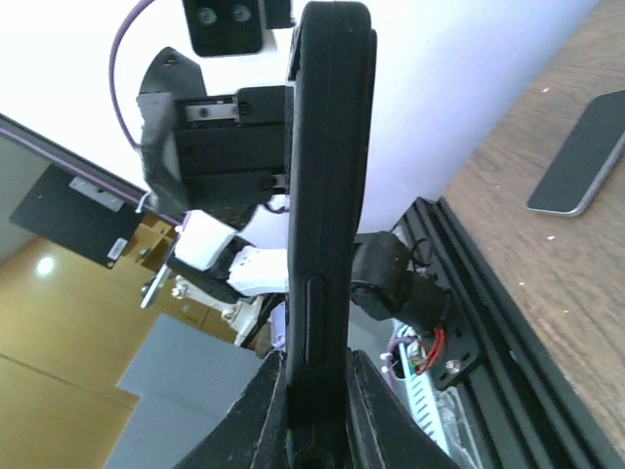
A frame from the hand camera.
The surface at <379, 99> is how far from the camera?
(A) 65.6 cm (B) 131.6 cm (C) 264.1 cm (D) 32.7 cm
A
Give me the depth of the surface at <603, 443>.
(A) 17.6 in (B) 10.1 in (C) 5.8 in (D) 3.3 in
B
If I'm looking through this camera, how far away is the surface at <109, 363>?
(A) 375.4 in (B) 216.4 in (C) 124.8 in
C
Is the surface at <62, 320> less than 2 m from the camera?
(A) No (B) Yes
A
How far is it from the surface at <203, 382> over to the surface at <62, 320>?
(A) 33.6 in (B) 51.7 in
B
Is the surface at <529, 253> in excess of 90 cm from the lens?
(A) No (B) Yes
A
